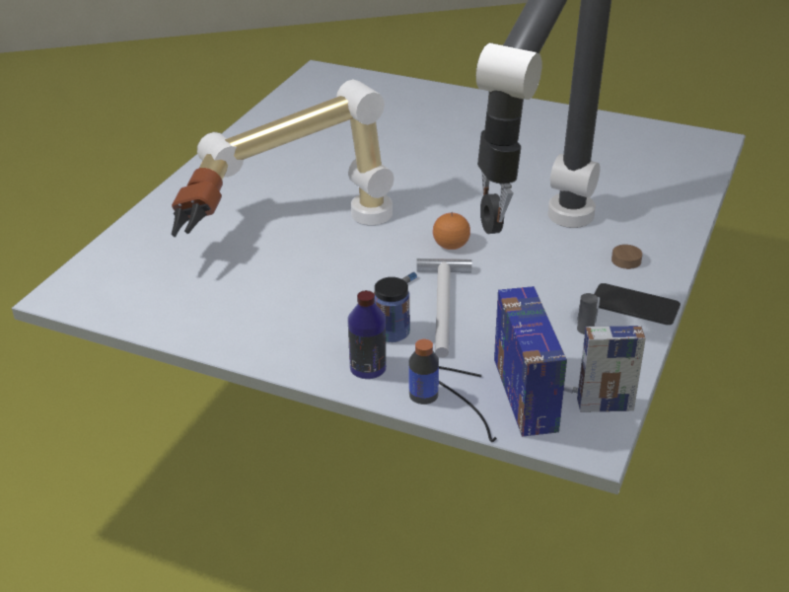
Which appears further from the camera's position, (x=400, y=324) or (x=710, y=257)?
(x=710, y=257)

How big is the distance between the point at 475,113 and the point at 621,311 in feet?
2.885

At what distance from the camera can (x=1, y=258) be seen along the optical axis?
11.452 ft

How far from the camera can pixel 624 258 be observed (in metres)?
2.150

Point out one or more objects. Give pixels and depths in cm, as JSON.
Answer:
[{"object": "bottle", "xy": [423, 373], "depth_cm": 179.0}]

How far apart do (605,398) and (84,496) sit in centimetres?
143.1

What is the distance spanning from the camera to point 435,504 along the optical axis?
259.8cm

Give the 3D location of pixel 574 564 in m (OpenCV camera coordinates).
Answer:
(0.411, 0.614, 2.444)

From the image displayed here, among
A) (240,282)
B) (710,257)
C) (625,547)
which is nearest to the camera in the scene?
(240,282)

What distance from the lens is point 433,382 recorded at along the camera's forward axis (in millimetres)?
1809

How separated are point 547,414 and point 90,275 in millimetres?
984

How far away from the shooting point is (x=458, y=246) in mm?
2189

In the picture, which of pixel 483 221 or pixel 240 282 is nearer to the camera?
pixel 483 221

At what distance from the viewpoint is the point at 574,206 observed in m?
2.270

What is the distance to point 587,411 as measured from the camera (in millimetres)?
1809

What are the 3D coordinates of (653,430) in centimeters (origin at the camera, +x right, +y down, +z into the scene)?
(67.7, 35.2, 280.0)

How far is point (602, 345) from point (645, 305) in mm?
352

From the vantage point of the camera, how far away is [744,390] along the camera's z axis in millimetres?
2926
